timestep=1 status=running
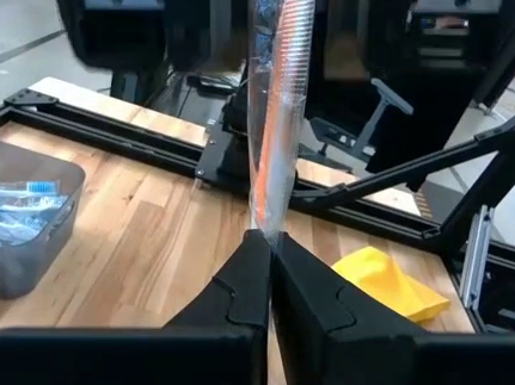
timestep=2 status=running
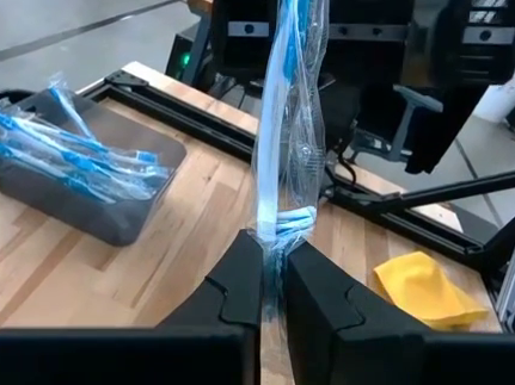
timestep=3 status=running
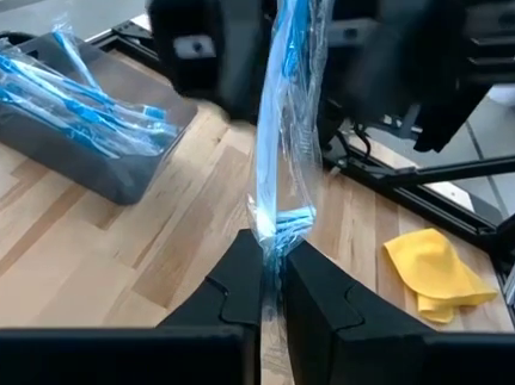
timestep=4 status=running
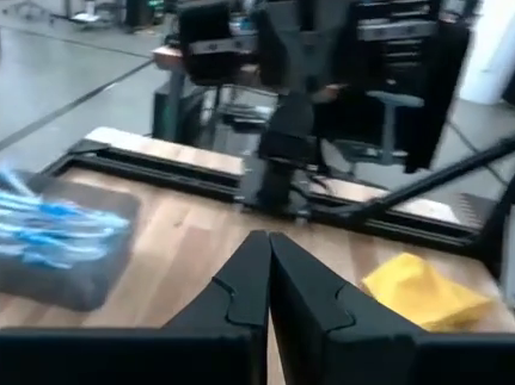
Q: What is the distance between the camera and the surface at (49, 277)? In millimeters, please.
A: 405
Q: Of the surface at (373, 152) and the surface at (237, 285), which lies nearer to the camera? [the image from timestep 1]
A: surface at (237, 285)
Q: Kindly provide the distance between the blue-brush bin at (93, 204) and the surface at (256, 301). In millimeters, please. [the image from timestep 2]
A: 383
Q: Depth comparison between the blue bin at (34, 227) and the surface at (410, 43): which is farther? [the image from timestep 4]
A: blue bin at (34, 227)
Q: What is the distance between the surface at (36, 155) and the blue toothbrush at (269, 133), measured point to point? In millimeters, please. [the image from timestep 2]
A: 372
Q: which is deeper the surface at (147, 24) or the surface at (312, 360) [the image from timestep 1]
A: surface at (147, 24)
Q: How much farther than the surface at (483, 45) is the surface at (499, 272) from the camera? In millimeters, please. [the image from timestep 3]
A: 494
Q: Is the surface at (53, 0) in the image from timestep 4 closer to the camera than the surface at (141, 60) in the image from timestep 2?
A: no
